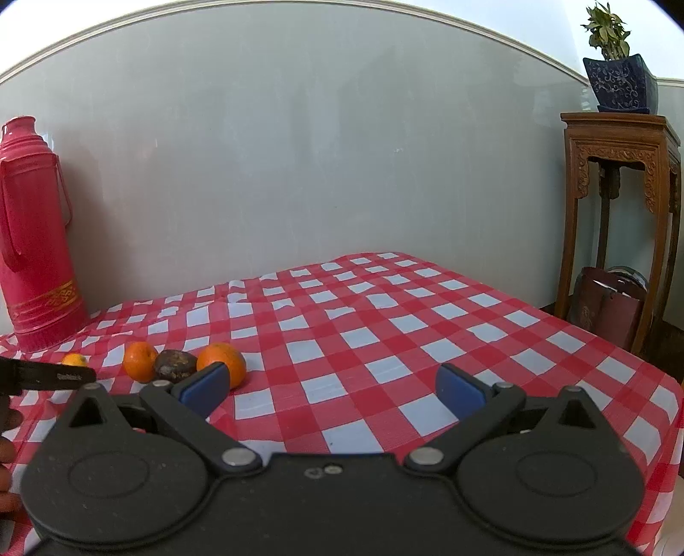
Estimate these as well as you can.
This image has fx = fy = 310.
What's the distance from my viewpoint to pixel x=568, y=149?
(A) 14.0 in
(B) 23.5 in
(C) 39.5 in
(B)
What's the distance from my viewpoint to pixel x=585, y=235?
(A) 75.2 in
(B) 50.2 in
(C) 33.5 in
(C)
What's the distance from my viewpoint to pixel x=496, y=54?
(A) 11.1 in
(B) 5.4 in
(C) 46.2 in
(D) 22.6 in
(D)
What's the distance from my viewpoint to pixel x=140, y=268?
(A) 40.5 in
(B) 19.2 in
(B)
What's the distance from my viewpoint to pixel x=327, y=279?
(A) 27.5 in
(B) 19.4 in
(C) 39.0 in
(B)
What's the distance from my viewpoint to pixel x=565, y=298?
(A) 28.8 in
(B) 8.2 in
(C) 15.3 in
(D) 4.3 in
(A)
